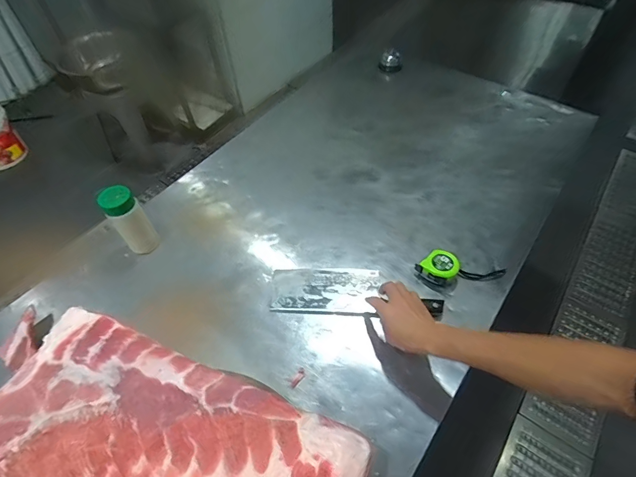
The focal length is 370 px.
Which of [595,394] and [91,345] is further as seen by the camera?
[91,345]

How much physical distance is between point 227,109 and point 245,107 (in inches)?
4.64

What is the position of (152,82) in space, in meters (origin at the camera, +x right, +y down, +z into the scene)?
(-0.917, -0.861, 2.045)

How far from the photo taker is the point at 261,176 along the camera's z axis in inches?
37.52

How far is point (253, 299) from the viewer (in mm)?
744

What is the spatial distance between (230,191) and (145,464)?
61.3 centimetres

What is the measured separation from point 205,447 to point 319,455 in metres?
0.15

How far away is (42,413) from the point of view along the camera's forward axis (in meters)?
0.53

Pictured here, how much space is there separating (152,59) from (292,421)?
2028mm

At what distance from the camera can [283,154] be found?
987mm

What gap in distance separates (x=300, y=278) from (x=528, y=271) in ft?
2.20

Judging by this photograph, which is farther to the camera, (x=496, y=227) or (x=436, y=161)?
(x=436, y=161)

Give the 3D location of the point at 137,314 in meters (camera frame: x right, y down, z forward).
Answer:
(-0.364, 0.154, 0.743)

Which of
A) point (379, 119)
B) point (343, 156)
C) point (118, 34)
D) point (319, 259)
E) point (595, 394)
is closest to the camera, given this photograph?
point (595, 394)

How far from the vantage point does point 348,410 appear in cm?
61.7

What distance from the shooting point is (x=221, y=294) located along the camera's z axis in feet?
2.48

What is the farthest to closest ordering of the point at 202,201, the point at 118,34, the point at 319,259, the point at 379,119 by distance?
the point at 118,34 → the point at 379,119 → the point at 202,201 → the point at 319,259

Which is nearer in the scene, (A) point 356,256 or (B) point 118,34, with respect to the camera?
(A) point 356,256

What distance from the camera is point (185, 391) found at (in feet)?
1.74

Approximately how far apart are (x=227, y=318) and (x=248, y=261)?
5.08 inches

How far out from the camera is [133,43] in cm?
191.3

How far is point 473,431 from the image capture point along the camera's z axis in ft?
3.59

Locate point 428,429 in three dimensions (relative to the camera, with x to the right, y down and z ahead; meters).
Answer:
(0.178, 0.308, 0.595)
